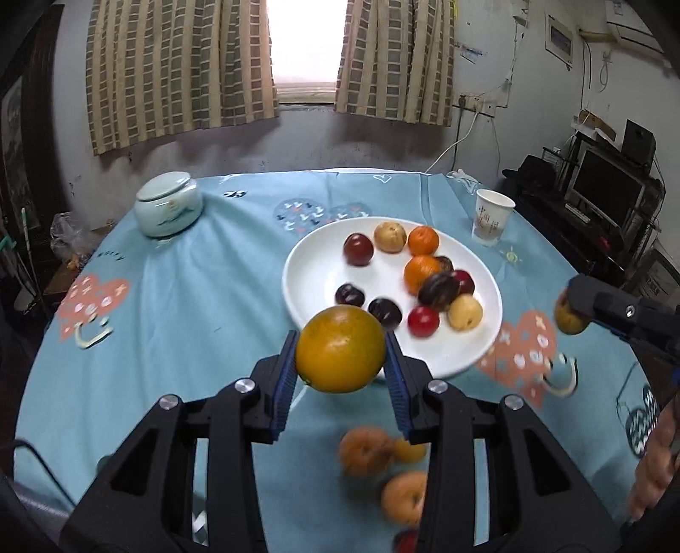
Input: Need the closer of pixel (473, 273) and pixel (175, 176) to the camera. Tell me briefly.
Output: Pixel (473, 273) sits closer.
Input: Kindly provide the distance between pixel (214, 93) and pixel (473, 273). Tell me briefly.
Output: Just about 88.5 centimetres.
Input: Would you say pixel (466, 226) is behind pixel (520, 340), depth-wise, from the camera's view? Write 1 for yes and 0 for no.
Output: 1
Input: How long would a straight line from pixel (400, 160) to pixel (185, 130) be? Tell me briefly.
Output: About 89.5 centimetres, straight-line.
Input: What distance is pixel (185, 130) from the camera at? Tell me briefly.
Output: 72.4 centimetres from the camera.
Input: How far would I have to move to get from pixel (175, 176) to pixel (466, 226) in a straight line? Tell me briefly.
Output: They're about 54.3 centimetres apart.
